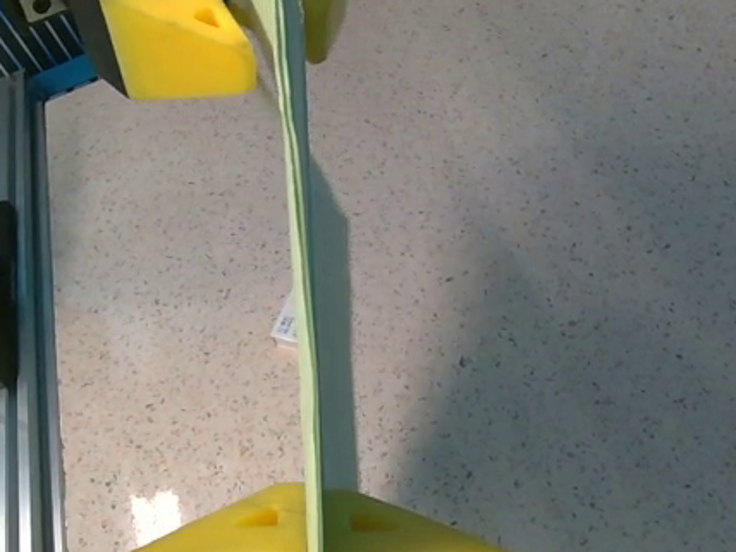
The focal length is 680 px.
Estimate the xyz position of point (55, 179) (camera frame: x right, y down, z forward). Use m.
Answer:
(-0.297, -0.092, 0.615)

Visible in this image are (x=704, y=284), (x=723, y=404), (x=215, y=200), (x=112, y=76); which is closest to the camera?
(x=112, y=76)

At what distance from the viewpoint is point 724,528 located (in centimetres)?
36.1

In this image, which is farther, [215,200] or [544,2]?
[544,2]

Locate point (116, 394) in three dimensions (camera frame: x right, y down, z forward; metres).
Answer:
(-0.182, 0.086, 0.471)

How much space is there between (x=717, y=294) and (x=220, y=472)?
33.0 centimetres

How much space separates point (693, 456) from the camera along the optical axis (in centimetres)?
38.3

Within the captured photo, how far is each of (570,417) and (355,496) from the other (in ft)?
1.134

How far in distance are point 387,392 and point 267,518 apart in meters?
0.359

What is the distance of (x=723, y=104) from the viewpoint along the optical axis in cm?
51.4

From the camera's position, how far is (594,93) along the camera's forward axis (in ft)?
1.785

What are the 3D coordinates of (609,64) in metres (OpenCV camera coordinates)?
(0.194, -0.171, 0.558)

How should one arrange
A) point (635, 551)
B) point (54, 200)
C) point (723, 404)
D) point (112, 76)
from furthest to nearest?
point (54, 200)
point (723, 404)
point (635, 551)
point (112, 76)

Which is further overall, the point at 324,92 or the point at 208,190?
the point at 324,92

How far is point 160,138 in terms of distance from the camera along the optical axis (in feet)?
2.024

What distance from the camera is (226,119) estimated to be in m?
0.615

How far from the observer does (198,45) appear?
15.8 cm

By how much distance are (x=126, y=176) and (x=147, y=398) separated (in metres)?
0.231

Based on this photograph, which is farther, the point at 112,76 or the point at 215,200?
the point at 215,200

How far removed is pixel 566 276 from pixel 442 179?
12.4cm

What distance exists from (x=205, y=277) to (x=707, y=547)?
0.365 meters

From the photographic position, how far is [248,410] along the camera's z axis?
0.446 meters

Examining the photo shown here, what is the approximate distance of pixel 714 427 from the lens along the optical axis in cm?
39.0
